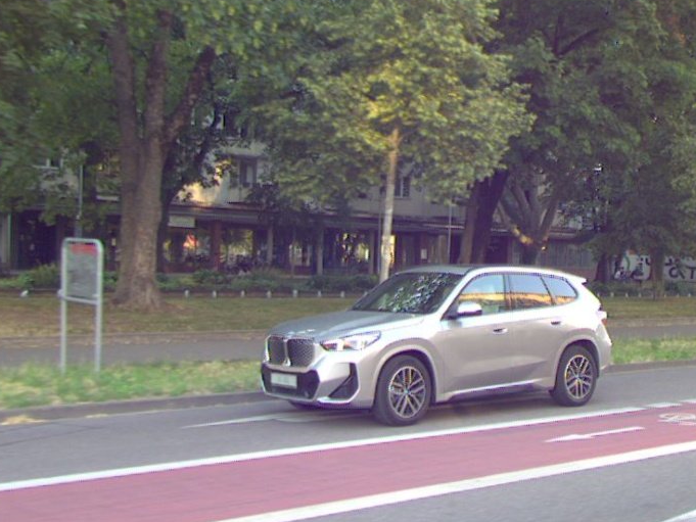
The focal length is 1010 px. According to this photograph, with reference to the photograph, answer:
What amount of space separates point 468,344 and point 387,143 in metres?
5.41

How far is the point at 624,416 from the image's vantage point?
412 inches

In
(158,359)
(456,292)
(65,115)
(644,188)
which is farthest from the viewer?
(644,188)

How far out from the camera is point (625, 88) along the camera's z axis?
20554 mm

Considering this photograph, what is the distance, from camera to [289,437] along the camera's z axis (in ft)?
29.9

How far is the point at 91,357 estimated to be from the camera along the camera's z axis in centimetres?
1453

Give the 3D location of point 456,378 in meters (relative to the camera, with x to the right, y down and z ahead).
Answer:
(1.15, 1.19, 10.57)

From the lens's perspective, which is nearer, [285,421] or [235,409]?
[285,421]

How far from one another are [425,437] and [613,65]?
42.6 feet

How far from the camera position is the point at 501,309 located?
36.4 ft

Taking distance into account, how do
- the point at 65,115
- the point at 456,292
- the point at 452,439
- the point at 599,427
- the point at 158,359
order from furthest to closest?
the point at 65,115
the point at 158,359
the point at 456,292
the point at 599,427
the point at 452,439

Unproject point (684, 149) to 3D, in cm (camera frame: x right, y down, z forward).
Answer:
(804, -255, 2388)

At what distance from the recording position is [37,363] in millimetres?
12940

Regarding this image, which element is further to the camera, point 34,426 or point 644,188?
point 644,188

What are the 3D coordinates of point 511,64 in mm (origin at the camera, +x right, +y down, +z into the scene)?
(2675, -3054, 16399)

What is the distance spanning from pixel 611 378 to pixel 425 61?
5107 millimetres

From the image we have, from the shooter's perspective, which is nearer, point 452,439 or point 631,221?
point 452,439

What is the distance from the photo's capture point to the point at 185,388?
11.8m

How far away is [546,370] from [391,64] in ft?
17.1

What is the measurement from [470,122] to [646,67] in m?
7.08

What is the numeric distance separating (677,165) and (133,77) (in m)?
12.9

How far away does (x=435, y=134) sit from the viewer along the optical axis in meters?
13.9

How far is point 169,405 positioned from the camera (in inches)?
449
